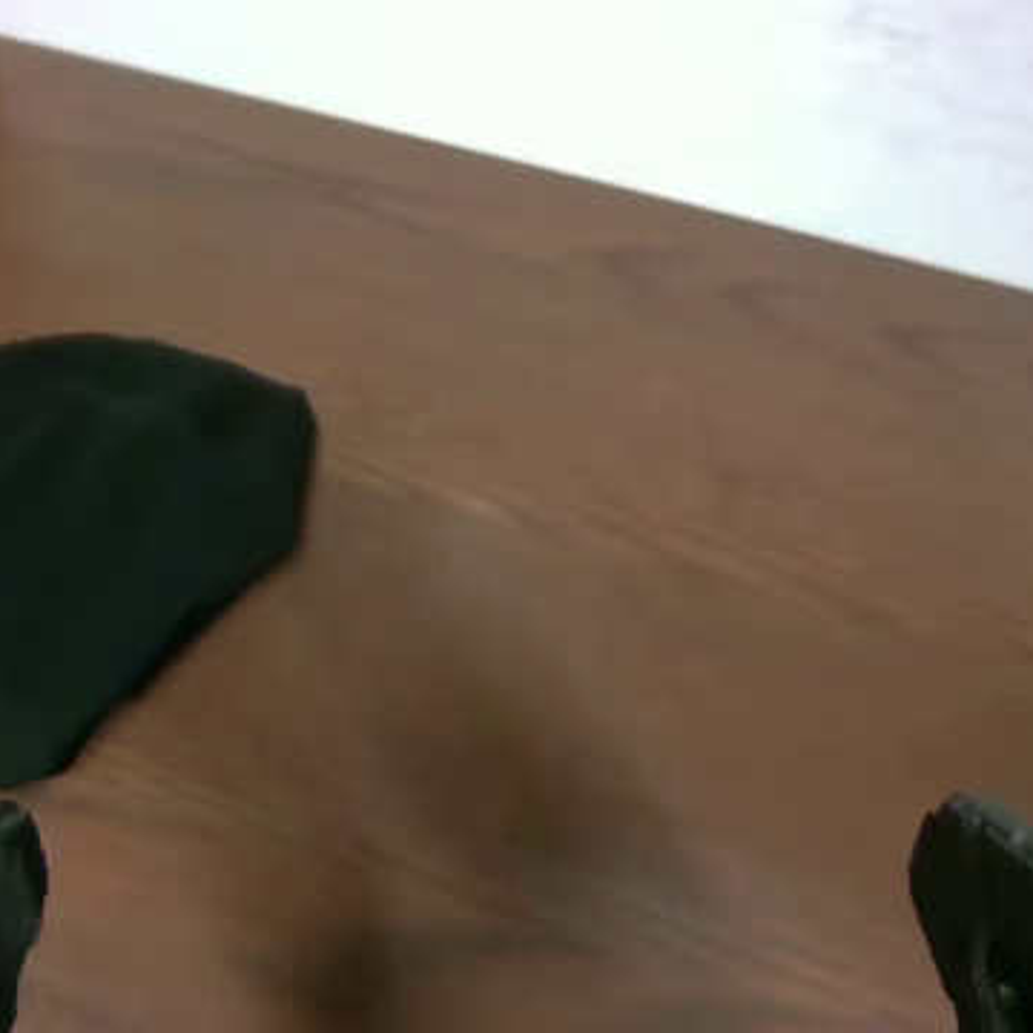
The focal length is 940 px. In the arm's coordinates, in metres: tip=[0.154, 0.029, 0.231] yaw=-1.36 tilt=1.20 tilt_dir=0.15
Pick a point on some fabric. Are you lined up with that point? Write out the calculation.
Fabric: pixel (7, 506)
Where the gripper would land, going straight down: below the image
Gap right in the image ≈ -0.156 m
Gap up in the image ≈ 0.204 m
Image right, in the arm's axes = (cos(yaw), sin(yaw)) = (cos(-1.36), sin(-1.36)) = (0.209, -0.978)
Image up, in the arm's axes = (-sin(yaw), cos(yaw)) = (0.978, 0.209)
Move = gap right * image right + gap up * image up = -0.156 * (0.209, -0.978) + 0.204 * (0.978, 0.209) = (0.167, 0.195) m
Target = tip + move = (0.154, 0.029) + (0.167, 0.195) = (0.321, 0.224) m
Distance to move = sqrt(0.167^2 + 0.195^2) = 0.257 m
Lined up (within 0.02 m)? 0.257 >= 0.02, so no
